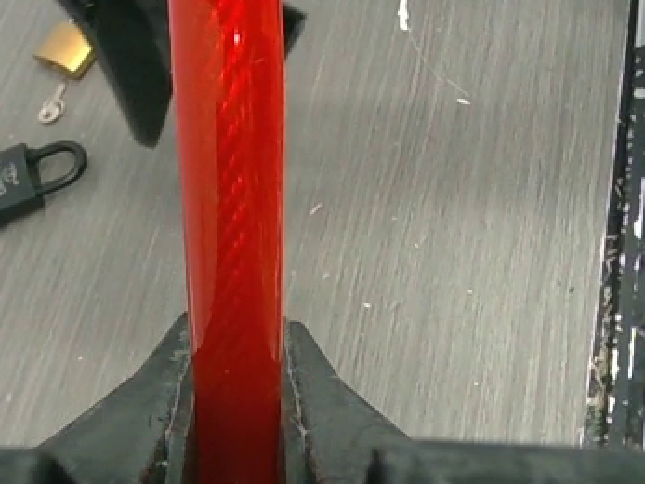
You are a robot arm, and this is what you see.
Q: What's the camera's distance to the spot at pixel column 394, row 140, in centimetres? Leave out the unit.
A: 50.1
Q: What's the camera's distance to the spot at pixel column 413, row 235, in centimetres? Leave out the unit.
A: 46.8
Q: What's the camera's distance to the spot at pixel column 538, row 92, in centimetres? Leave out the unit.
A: 50.1
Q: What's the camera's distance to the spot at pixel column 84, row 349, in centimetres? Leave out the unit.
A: 46.7
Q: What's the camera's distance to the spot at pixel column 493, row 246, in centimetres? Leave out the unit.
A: 45.6
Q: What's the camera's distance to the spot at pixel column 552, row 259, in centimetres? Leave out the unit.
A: 44.7
